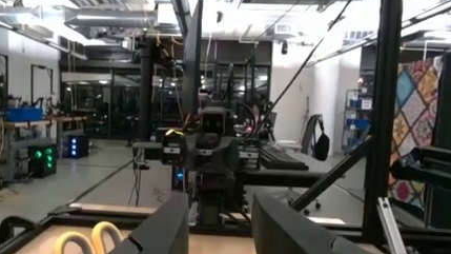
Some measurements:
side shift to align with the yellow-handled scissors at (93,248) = left 3.7 inches
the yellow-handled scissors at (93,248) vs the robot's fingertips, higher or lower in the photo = lower
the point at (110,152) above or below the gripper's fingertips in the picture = above
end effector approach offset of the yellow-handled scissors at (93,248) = 6.2 inches
